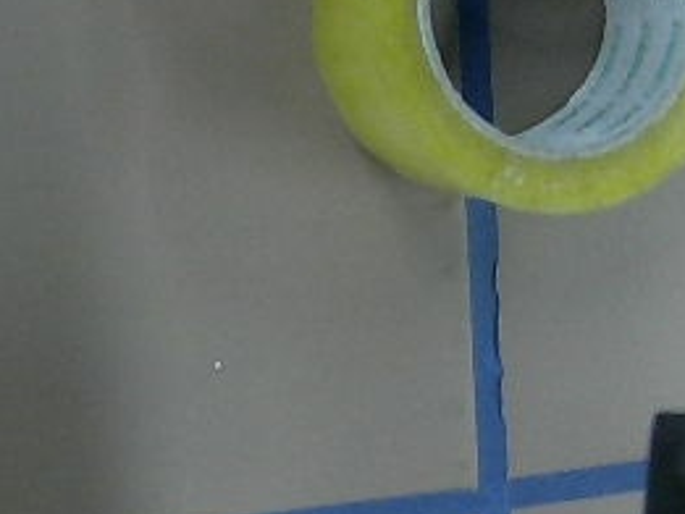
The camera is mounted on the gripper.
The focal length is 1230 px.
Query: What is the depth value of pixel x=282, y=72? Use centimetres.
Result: 35.9 centimetres
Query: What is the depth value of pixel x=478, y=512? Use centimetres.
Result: 40.0 centimetres
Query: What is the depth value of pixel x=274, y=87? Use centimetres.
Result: 35.9 centimetres
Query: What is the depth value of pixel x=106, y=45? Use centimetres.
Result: 34.2 centimetres
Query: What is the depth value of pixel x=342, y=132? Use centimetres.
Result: 36.8 centimetres
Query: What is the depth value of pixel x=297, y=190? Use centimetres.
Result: 36.6 centimetres
